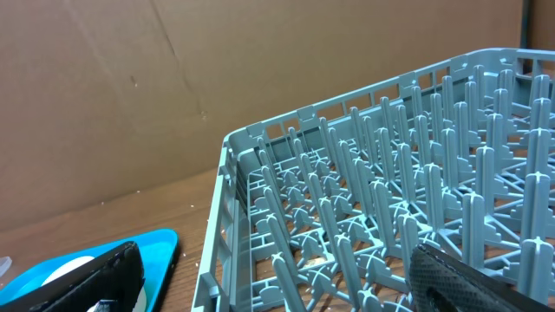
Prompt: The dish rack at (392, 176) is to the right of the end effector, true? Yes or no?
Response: yes

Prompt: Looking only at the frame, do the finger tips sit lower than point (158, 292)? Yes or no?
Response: no

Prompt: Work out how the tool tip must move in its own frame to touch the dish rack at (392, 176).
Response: right by 155 mm, down by 111 mm, forward by 260 mm

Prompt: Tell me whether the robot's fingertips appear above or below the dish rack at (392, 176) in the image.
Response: below

